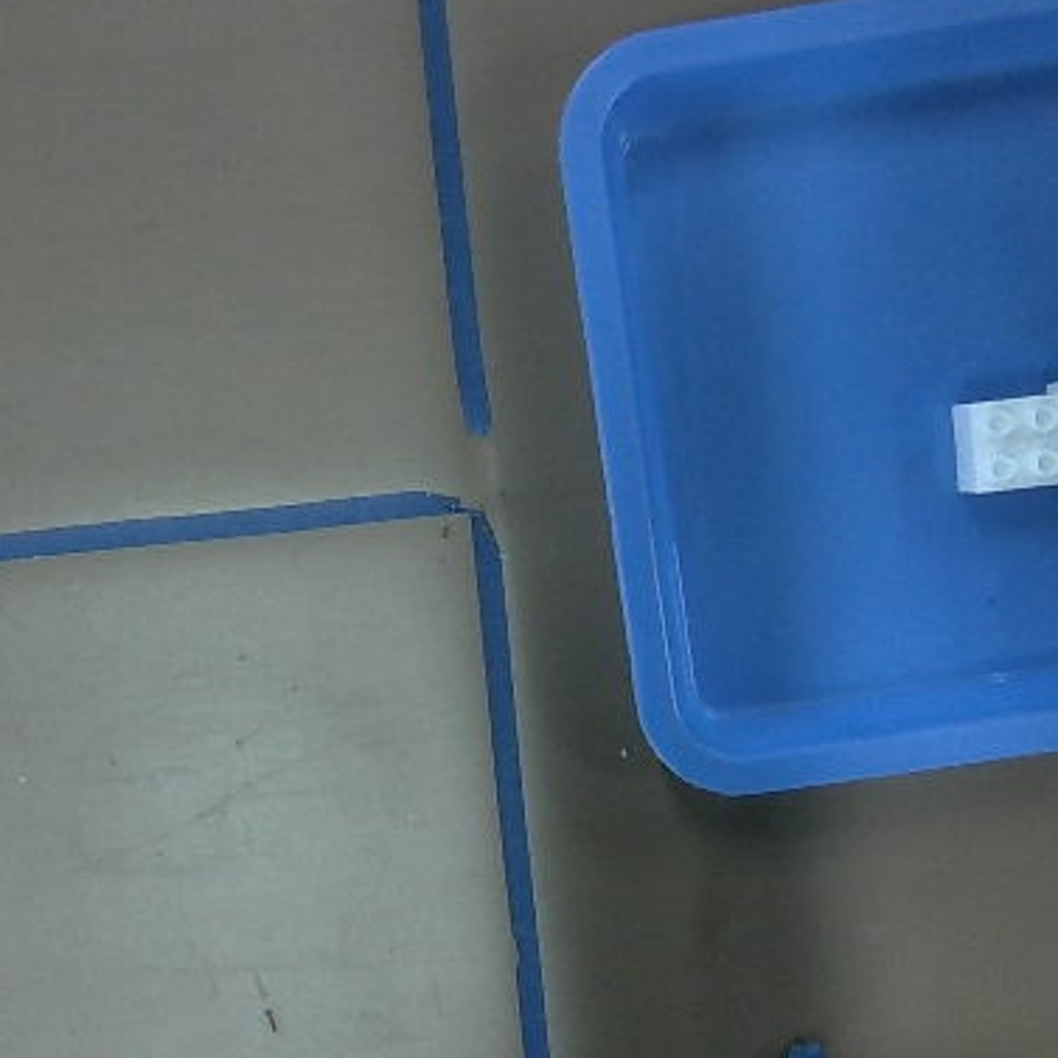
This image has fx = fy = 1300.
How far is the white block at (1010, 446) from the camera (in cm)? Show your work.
Physical span ~ 3.1 cm
Edge pixels: (1006, 399), (1014, 485)
Span in pixels = sqrt((1014 - 1006)**2 + (485 - 399)**2) = 86 px
Depth = focal length * physical span / span in pixels = 1300 * 3.1 / 86 = 46.9 cm
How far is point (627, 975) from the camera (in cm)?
50.6
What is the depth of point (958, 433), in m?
0.471
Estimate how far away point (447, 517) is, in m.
0.486
